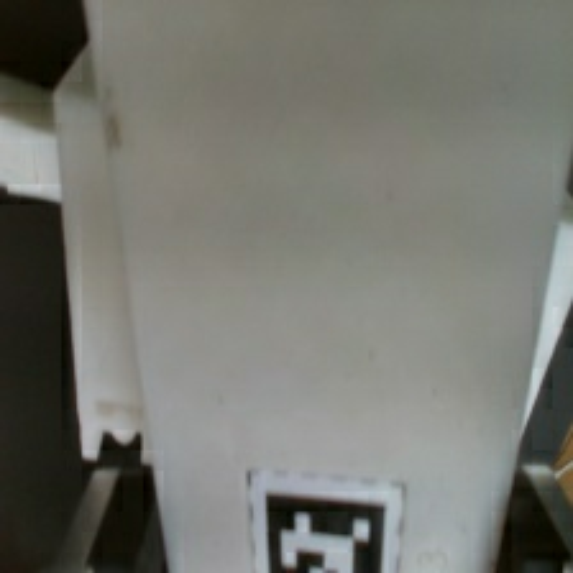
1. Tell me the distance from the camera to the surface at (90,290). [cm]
Approximately 9.7 centimeters.
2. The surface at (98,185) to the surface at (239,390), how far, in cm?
Approximately 4.9 centimeters.
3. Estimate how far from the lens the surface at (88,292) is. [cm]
Approximately 9.7 centimeters.
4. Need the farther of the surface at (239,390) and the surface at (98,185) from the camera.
The surface at (98,185).
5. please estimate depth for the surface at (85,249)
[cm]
Approximately 9.6 centimeters.
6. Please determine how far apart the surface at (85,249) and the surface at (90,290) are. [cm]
Approximately 0.6 centimeters.
